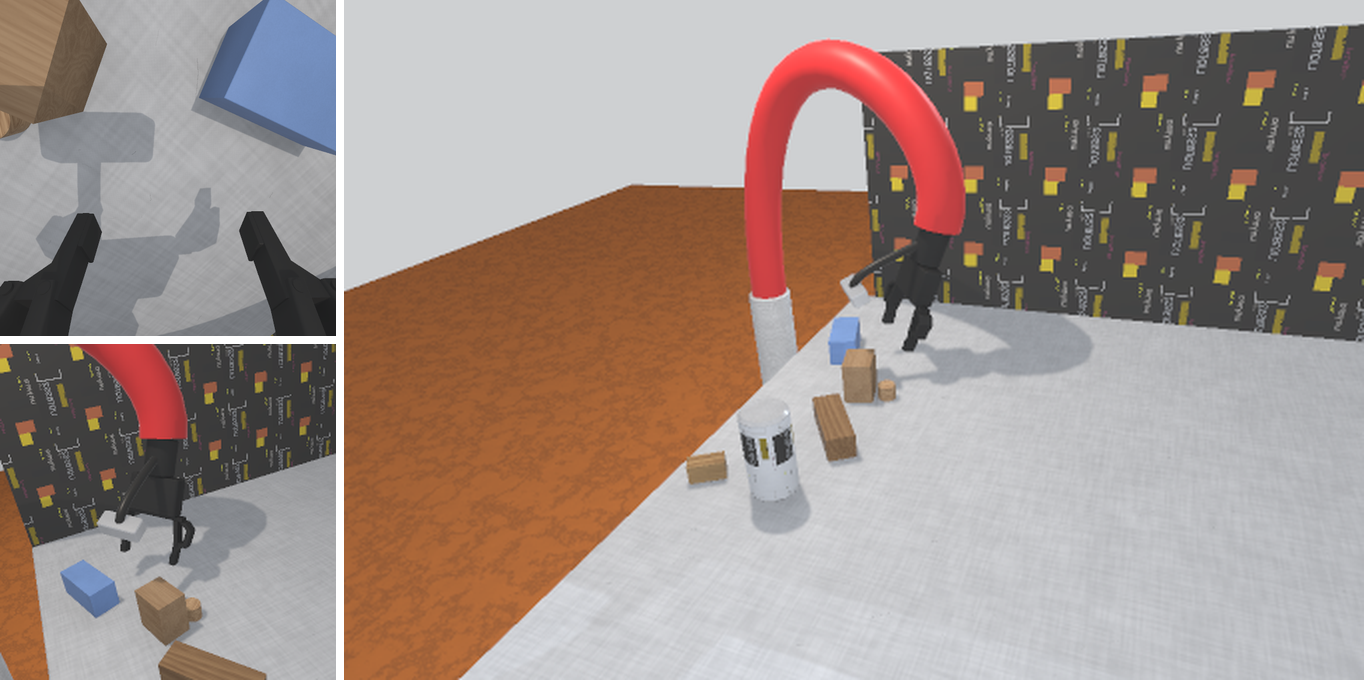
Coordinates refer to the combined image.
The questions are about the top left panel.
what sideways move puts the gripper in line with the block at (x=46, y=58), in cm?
4.2 cm left or so.
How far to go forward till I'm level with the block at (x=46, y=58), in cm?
Something like 0.9 cm.
